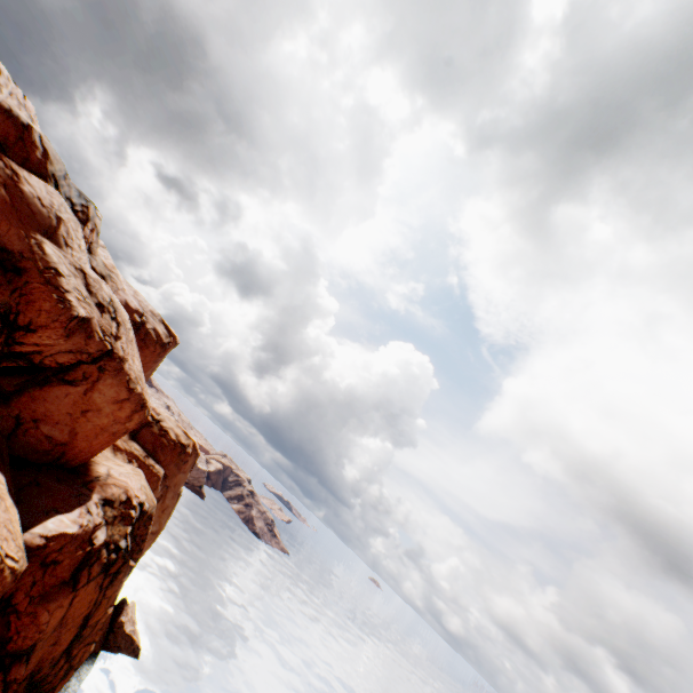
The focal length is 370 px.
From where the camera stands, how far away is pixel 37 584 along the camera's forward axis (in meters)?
22.8

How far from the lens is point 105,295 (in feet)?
96.8

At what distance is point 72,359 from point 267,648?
67.8 meters

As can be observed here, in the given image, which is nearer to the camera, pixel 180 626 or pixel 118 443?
pixel 118 443

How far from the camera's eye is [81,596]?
2559cm

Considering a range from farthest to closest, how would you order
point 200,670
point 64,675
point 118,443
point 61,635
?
point 200,670 → point 118,443 → point 64,675 → point 61,635

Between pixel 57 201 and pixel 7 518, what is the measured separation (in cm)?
2183

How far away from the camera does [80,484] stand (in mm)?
28710

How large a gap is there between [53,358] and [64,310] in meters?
3.63

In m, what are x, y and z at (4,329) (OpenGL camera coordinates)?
(-21.08, 1.01, -22.39)

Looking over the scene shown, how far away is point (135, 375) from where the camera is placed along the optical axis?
104 feet

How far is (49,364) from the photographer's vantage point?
2512 cm

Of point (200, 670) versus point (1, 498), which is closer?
point (1, 498)

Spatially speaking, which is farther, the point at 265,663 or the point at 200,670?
the point at 265,663

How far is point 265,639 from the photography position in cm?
6940

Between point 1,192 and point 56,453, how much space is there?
1872 centimetres

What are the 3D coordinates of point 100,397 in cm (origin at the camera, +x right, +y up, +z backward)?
(-1976, -409, -2919)

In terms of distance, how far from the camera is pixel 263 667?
60409mm

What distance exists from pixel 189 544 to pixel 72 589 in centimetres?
6297

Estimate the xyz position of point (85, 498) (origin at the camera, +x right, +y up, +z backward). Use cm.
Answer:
(-1970, -1141, -2743)

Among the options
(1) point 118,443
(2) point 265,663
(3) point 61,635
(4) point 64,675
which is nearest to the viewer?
(3) point 61,635

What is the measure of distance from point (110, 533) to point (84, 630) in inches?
312

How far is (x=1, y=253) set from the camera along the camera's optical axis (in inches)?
887
